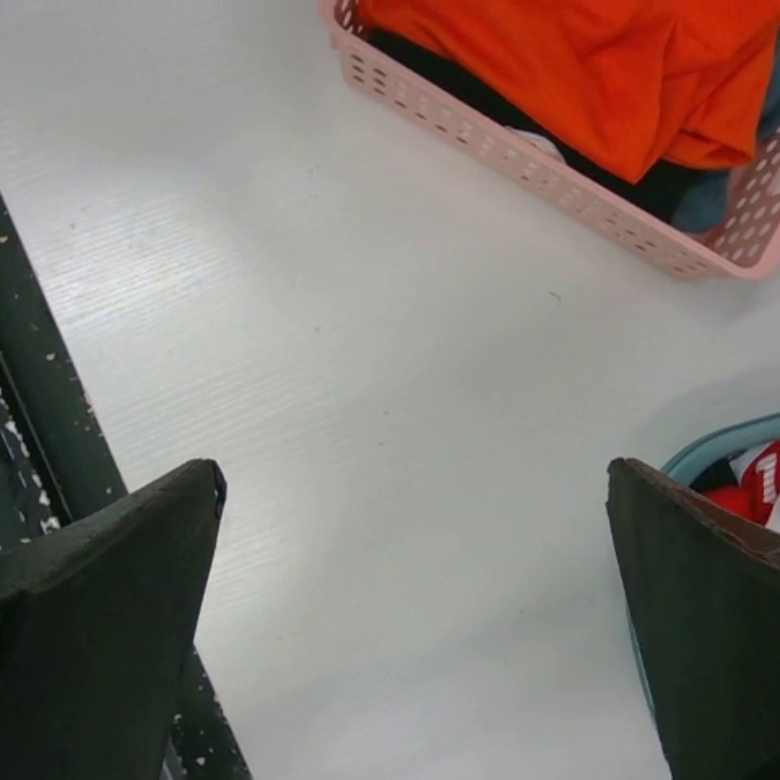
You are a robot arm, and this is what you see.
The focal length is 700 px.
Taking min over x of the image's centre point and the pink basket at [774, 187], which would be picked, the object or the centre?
The centre
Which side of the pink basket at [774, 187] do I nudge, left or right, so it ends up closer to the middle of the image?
Right
